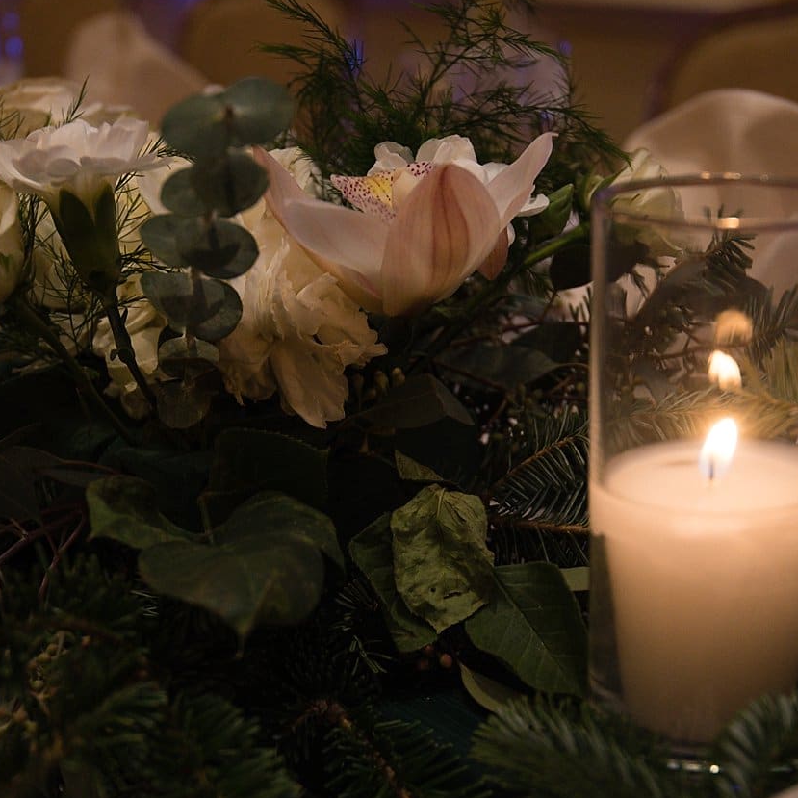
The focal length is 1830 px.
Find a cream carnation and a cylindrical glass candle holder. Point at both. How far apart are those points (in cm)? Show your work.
Cream carnation: at (294, 330), depth: about 67.5 cm
Cylindrical glass candle holder: at (715, 440), depth: about 59.4 cm
Offset in the image plane: about 15.0 cm
Depth offset = 67.5 - 59.4 = 8.1 cm
Total distance = sqrt(offset in the image plane^2 + depth offset^2) = sqrt(15.0^2 + 8.1^2) = 17.0 cm
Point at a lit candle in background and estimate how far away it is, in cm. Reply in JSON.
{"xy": [715, 567], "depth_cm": 58.3}
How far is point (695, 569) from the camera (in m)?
0.58
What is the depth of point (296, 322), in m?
0.67
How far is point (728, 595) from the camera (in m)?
0.59
